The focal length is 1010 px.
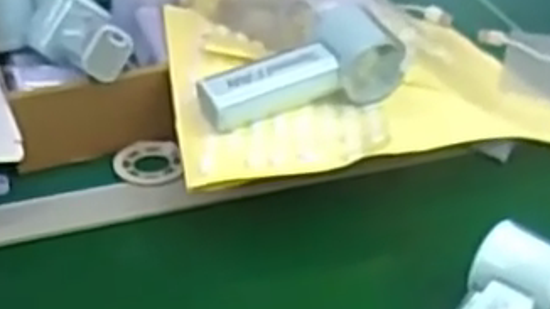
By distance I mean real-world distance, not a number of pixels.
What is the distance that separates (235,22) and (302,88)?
0.579ft

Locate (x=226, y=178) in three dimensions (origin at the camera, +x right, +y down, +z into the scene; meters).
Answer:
(-0.033, 0.016, 0.702)

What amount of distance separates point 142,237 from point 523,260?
13.55 inches

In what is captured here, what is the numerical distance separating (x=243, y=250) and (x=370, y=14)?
24.3 centimetres

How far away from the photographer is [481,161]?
840mm

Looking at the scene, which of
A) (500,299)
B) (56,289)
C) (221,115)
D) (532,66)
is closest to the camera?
(500,299)

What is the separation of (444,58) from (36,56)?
37.0 centimetres

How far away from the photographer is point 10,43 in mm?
887

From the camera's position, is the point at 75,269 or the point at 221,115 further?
the point at 75,269

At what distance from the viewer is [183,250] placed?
873mm

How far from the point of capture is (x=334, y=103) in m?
0.779

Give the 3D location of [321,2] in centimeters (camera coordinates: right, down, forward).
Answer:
(3.7, -12.2, 81.9)

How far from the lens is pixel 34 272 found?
81.8cm

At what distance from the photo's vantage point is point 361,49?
757 millimetres

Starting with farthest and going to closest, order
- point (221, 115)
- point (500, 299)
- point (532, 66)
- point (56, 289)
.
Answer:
point (532, 66) → point (56, 289) → point (221, 115) → point (500, 299)

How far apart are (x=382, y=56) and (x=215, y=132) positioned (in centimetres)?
14.4

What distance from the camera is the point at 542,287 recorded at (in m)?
0.634

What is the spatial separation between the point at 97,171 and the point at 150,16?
15.9cm

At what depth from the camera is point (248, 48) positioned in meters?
0.867

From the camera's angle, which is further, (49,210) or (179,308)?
(179,308)

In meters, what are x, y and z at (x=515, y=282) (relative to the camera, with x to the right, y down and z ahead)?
(0.153, 0.081, 0.639)

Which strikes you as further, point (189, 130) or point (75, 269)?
point (75, 269)

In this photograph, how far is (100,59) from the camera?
768 mm
